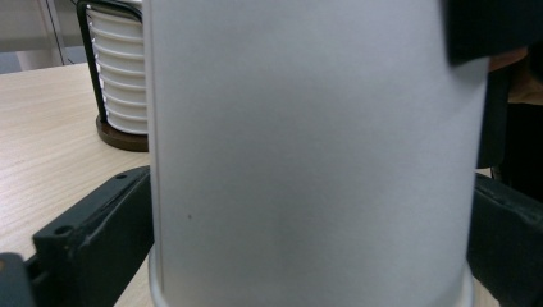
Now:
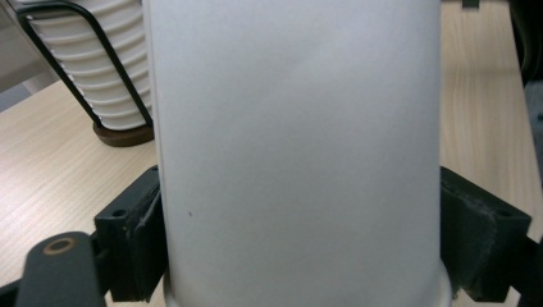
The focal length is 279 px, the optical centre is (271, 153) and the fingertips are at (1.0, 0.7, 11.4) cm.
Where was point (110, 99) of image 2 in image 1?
[129, 100]
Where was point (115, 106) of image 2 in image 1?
[131, 109]
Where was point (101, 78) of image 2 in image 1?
[130, 80]
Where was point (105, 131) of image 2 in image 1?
[108, 127]
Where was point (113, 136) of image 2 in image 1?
[114, 135]
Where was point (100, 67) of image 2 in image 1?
[135, 70]
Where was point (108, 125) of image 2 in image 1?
[113, 124]
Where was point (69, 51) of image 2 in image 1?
[111, 47]
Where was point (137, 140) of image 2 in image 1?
[138, 146]
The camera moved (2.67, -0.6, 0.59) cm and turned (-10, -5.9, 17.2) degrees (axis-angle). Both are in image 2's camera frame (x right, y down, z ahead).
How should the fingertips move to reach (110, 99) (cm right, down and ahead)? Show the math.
Same point in image 1: (129, 100)
Lens distortion: small
Corrected for the turn = (129, 100) rotated by (10, 5.9, -17.2) degrees = (143, 93)
Disparity in x = 143 - 110 = 33 px
Pixels from centre = 143 - 271 = -128 px
Depth = (focal length × move right - pixels from centre × move ahead) / disparity = (279 × 2.67 - (-128) × 0.59) / 33 = (744.93 - (-75.52)) / 33 = 820.45 / 33 = 24.9 cm
Right of the camera = (x - centre x) × depth / focal length = (110 - 271) × 24.9 / 279 = -14.4 cm
Down from the camera = (y - centre y) × depth / focal length = (99 - 153) × 24.9 / 279 = -4.8 cm
Offset = (right, down, depth) - fingertips = (-14.4, -4.8, 24.9) - (1.0, 0.7, 11.4) = (-15.4, -5.5, 13.5) cm
Is that point where the fingertips would close? no
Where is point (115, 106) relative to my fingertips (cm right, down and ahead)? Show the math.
Same point in image 1: (131, 109)
Lens distortion: small
Corrected for the turn = (131, 109) rotated by (10, 5.9, -17.2) degrees = (148, 101)
Disparity in x = 148 - 115 = 33 px
Pixels from centre = 148 - 271 = -123 px
Depth = (focal length × move right - pixels from centre × move ahead) / disparity = (279 × 2.67 - (-123) × 0.59) / 33 = (744.93 - (-72.57)) / 33 = 817.5 / 33 = 24.8 cm
Right of the camera = (x - centre x) × depth / focal length = (115 - 271) × 24.8 / 279 = -13.9 cm
Down from the camera = (y - centre y) × depth / focal length = (106 - 153) × 24.8 / 279 = -4.2 cm
Offset = (right, down, depth) - fingertips = (-13.9, -4.2, 24.8) - (1.0, 0.7, 11.4) = (-14.9, -4.9, 13.4) cm
Is that point where the fingertips would close? no
